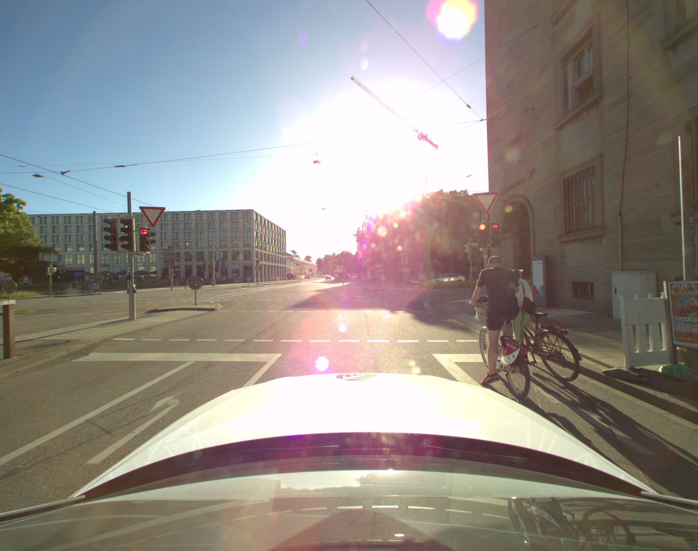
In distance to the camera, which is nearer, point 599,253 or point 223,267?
point 599,253

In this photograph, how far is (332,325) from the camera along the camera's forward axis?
321 inches

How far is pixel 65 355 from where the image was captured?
5243 millimetres

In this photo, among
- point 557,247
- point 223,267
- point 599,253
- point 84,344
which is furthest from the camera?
point 223,267

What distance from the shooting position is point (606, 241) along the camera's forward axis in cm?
779

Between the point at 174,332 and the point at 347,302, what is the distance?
912cm

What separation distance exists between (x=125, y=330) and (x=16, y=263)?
52.2 m

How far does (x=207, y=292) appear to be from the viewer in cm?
2740

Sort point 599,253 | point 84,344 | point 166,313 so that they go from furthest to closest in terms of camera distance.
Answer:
point 166,313 → point 599,253 → point 84,344

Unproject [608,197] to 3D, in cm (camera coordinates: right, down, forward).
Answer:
(748, -221, 765)

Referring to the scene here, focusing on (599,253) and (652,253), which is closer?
(652,253)

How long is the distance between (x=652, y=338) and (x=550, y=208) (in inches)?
309

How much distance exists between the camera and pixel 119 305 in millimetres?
15573

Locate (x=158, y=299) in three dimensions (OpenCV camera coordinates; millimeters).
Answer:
(-14533, 1876, 19405)

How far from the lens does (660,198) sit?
20.7 ft

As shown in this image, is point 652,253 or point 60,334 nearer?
point 652,253

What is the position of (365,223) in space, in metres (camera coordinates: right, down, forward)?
(2.36, -9.80, 51.17)

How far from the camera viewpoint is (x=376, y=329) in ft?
24.4

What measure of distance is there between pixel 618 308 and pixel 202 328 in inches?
365

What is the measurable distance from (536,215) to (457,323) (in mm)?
6197

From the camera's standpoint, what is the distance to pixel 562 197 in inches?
367

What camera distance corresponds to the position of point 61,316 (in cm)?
1120

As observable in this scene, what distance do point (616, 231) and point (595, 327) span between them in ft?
10.00
